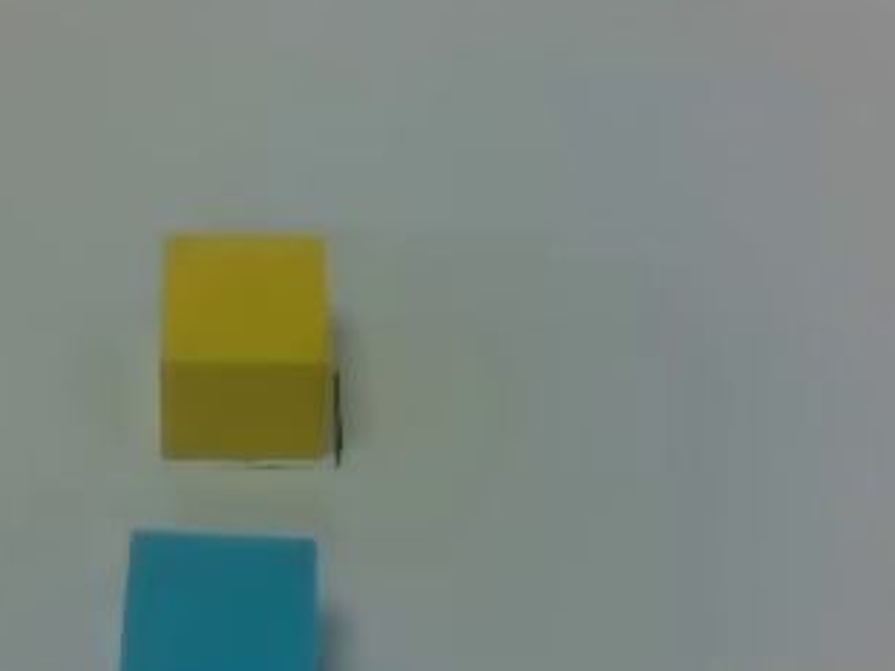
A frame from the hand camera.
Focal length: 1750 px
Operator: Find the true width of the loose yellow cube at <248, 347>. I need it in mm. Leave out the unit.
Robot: 33
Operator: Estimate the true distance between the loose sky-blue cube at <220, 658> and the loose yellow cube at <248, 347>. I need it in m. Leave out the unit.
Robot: 0.069
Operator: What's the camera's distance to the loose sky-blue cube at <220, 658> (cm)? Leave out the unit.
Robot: 29.9
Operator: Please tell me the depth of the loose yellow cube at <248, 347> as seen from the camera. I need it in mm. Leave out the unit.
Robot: 340
